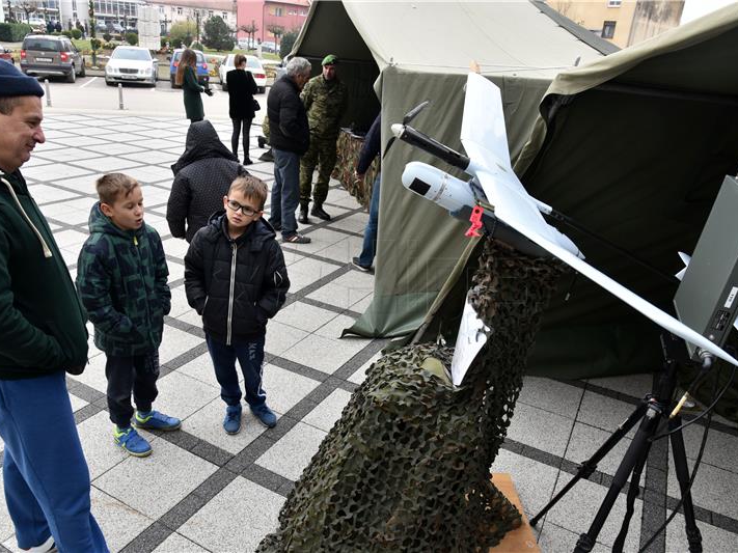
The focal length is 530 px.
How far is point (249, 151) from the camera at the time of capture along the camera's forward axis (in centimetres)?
1129

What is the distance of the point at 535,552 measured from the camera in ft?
8.67

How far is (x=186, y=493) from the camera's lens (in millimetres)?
2933

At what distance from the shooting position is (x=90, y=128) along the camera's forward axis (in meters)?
13.0

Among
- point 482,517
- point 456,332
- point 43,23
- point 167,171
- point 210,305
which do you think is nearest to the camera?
point 482,517

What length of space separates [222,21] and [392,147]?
47.9 meters

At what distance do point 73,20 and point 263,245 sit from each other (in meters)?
60.9

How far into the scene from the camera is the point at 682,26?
90.8 inches

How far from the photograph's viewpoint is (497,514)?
265 cm

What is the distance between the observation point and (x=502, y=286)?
6.44ft

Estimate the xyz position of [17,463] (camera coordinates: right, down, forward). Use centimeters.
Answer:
(-137, 73, 208)

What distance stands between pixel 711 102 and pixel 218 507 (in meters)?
3.60

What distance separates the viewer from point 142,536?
8.67 ft

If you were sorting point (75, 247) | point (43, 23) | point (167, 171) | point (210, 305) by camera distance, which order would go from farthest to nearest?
1. point (43, 23)
2. point (167, 171)
3. point (75, 247)
4. point (210, 305)

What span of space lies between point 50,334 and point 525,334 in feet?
5.96

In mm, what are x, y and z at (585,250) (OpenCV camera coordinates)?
(1608, -193, 3953)

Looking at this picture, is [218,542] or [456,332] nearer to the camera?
[218,542]

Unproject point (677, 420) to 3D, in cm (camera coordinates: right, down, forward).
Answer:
(126, 59, 218)

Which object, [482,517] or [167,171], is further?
[167,171]

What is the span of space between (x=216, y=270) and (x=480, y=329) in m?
1.70

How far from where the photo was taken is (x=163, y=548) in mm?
2583

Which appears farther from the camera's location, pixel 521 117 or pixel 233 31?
pixel 233 31

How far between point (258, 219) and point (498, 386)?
1.70 meters
